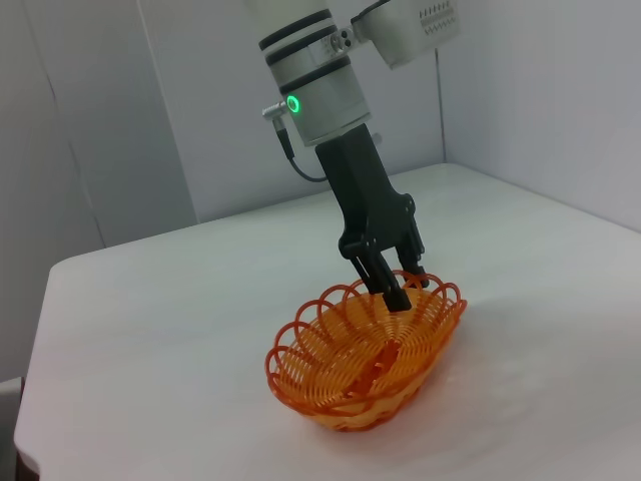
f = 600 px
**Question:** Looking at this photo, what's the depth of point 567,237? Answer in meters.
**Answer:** 0.624 meters from the camera.

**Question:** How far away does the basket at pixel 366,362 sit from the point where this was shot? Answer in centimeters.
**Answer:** The basket at pixel 366,362 sits about 45.7 centimeters away.

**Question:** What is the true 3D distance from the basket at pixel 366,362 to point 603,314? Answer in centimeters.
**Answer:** About 19.5 centimeters apart.

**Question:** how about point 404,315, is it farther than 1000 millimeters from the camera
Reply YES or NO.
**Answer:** NO

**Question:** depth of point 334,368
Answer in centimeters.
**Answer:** Depth: 45.4 centimeters.

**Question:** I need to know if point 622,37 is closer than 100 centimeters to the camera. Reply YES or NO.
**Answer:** YES

